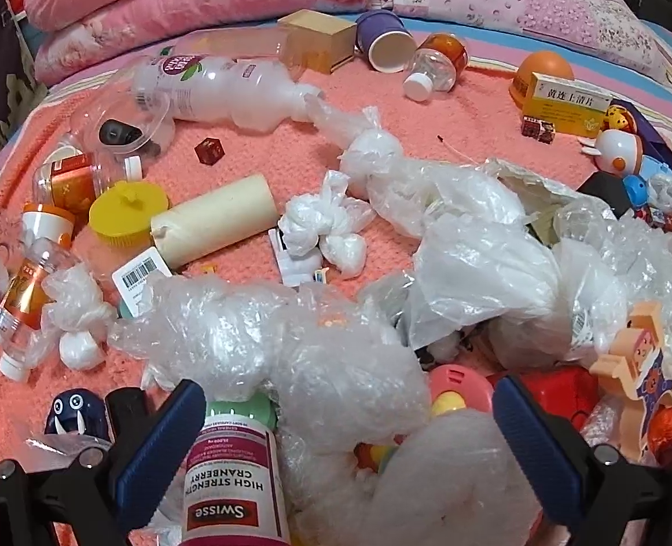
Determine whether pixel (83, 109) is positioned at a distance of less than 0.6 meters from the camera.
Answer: yes
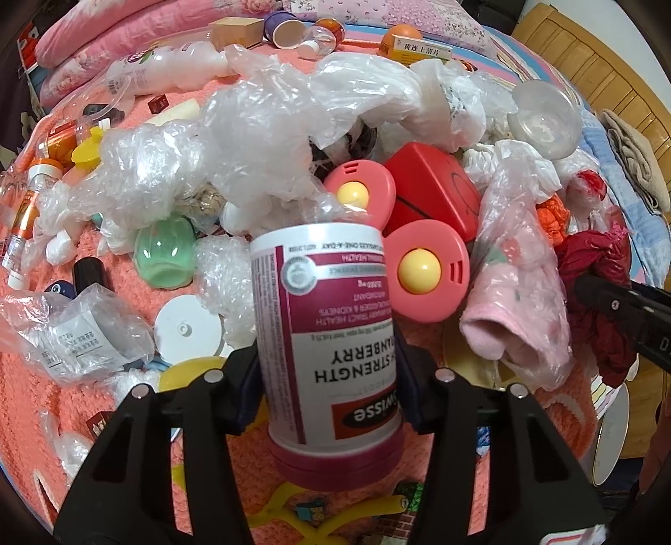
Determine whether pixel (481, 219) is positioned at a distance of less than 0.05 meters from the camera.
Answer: no
